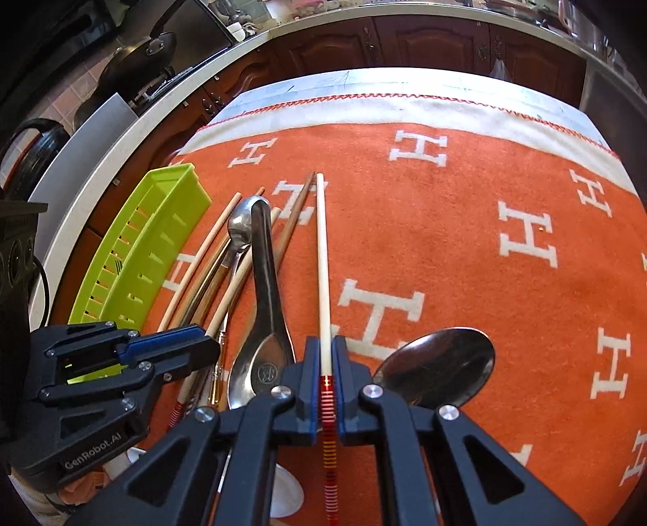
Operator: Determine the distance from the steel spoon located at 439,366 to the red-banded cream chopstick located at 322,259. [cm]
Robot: I'd say 8.6 centimeters.
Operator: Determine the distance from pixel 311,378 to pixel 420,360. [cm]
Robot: I'd say 4.7 centimeters.
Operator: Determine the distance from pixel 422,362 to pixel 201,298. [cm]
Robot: I'd say 15.6 centimeters.
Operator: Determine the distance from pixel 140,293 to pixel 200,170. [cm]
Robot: I'd say 17.4 centimeters.
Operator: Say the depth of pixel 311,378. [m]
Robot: Maybe 0.088 meters.
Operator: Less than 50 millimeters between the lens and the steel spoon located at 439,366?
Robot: nope
